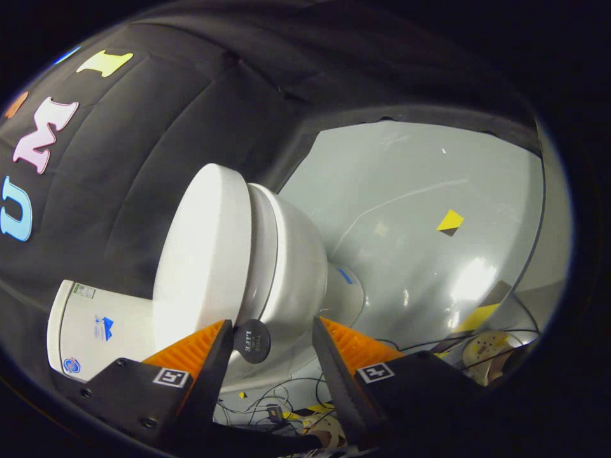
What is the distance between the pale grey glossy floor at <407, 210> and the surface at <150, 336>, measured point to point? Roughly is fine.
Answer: Approximately 0.66 m.
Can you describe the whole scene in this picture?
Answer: A gripper with two black and orange fingers is in front of a white toilet, seen through a wide, curved lens. Behind it are a shiny pale grey surface with yellow and black tape marks and a dark fabric backdrop with colourful letters on it. Cables lie around the bottom of the view.
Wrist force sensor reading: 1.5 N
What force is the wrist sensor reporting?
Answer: 1.5 N
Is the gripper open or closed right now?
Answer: The gripper is open, with a gap between its two fingers.
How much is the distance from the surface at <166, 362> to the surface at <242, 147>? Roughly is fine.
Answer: About 0.82 m apart.
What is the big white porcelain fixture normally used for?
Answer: Going to the bathroom
